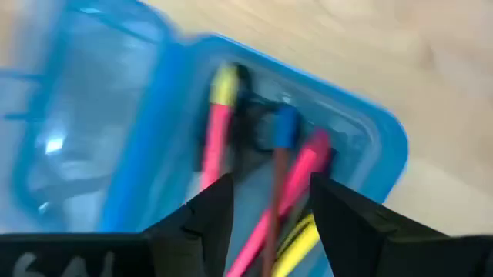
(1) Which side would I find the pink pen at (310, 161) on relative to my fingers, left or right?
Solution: right
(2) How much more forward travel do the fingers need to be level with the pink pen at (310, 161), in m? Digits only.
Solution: 0.036
